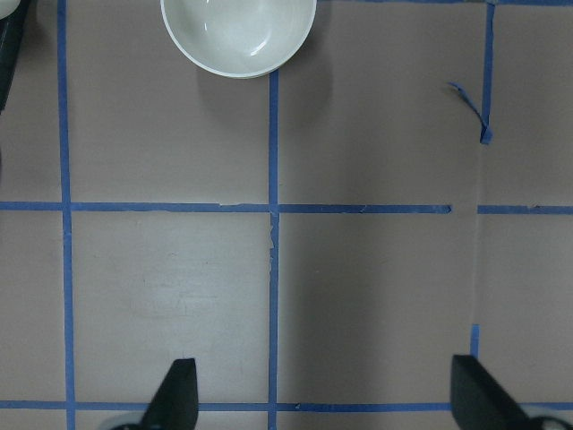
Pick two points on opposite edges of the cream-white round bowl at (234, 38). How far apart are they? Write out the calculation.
Actual size ~ 12.9 cm
Edge pixels: (172, 38), (304, 38)
Apparent size = 304 - 172 = 132 px
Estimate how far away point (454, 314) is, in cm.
49.6
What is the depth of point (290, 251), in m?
0.49
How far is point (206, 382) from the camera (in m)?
0.50
